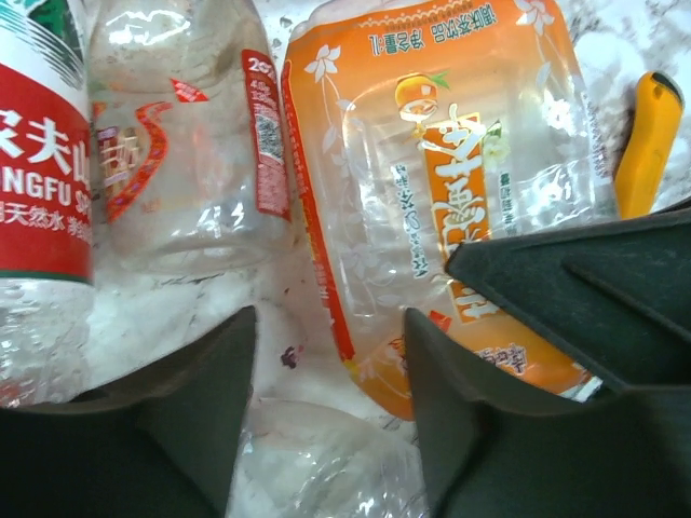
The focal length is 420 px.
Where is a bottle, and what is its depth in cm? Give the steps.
Pixel: (186, 86)
Edge pixels: (98, 142), (280, 123)
Size in pixels = √((280 - 98)² + (142 - 123)²) = 183 px
Physical size ≈ 5.6 cm
Distance from the camera = focal length × physical size / size in pixels = 420 × 5.6 / 183 = 12.9 cm
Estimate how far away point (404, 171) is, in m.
0.140
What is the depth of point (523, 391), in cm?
7.7
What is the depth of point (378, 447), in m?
0.208
